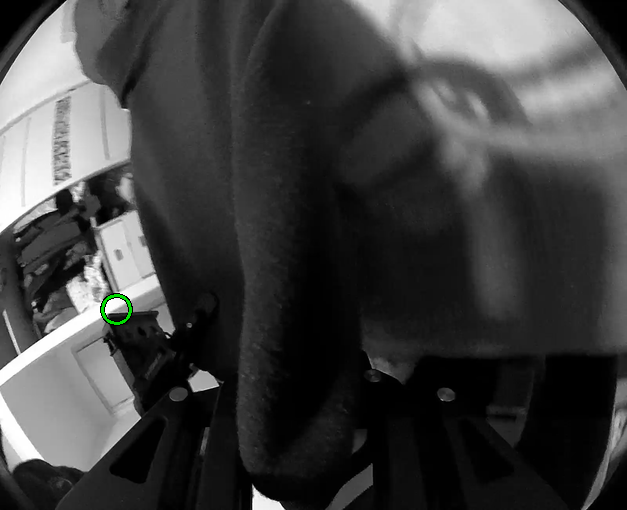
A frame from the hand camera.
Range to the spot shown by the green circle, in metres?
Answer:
About 1.28 m.
